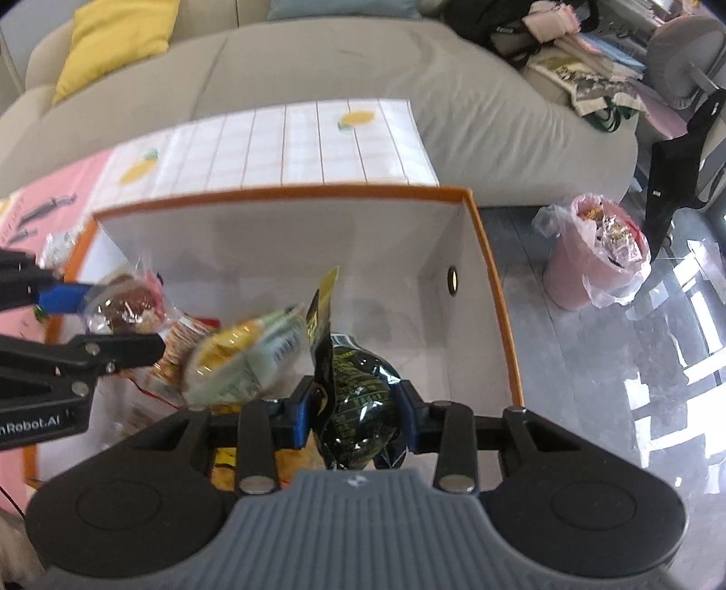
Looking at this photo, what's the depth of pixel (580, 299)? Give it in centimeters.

67.4cm

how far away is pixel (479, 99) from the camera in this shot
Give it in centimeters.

52.6cm

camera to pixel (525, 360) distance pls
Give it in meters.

0.698m

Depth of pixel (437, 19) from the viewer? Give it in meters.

0.715m

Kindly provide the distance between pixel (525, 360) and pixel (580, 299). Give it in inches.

7.8in

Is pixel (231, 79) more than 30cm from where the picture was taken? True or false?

True

